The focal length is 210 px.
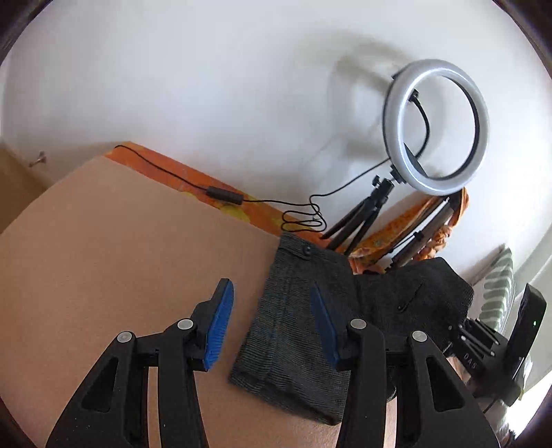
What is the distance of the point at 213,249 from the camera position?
0.971ft

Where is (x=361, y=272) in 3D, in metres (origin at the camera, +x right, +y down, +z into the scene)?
(0.213, 0.104, 0.468)

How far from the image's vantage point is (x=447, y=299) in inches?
7.51

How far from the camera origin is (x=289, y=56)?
0.898 feet

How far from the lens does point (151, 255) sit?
9.20 inches

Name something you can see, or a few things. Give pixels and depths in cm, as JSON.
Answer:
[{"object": "pants", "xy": [293, 331], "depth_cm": 24.7}]

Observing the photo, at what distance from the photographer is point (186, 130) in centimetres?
36.7

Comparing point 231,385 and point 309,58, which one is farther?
point 309,58

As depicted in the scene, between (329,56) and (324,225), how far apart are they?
0.37 m

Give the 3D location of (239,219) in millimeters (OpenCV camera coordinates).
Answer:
(-58, -16, 373)

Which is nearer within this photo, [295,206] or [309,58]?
[309,58]

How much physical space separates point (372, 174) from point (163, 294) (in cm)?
42.8

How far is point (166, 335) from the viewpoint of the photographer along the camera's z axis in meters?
0.07

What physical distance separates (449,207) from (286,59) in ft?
1.48

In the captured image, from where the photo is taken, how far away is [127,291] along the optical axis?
7.32 inches

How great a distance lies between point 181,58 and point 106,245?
0.35m

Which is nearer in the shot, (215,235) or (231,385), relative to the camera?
(231,385)

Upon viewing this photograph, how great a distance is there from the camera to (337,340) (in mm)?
72
